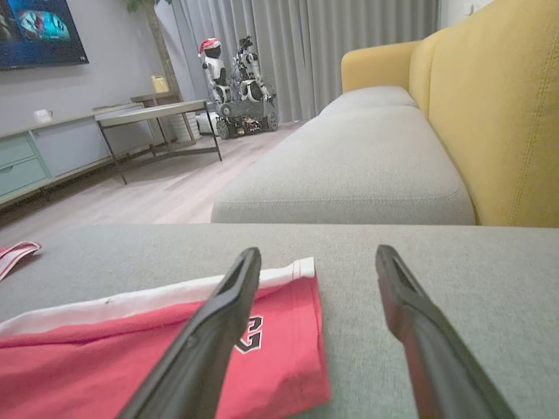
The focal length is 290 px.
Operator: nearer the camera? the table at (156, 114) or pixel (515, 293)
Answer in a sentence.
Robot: Pretty sure it's pixel (515, 293).
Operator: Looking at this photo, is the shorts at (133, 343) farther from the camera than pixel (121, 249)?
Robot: no
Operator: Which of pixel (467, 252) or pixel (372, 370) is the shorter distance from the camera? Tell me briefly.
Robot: Looks like pixel (372, 370).
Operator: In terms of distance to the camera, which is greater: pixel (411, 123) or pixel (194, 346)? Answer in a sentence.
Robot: It would be pixel (411, 123).
